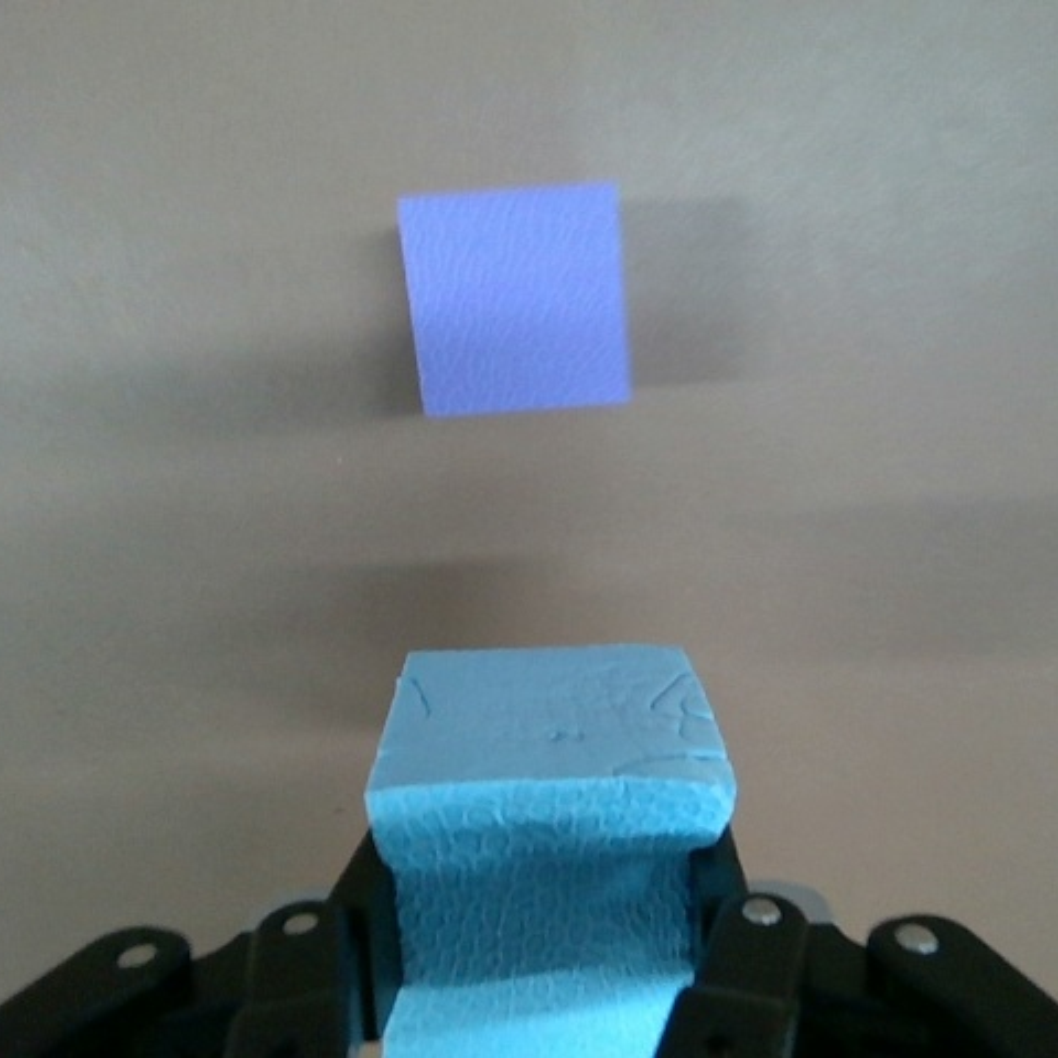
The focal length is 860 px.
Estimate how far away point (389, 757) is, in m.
0.14
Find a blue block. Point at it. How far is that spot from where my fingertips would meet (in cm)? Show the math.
Where the fingertips would meet: pixel (553, 843), depth ≈ 16.4 cm
Blue block: pixel (512, 270), depth ≈ 22.4 cm
Ahead = object depth − fingertip depth = 22.4 − 16.4 = 6.0 cm
Right of the fingertips ≈ -1.5 cm
Down from the fingertips ≈ -12.9 cm
Straight-line distance = √(ahead² + right² + down²) = √(6.0² + (-1.5)² + (-12.9)²) = 14.3 cm
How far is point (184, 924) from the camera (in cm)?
35.7
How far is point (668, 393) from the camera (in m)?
0.29
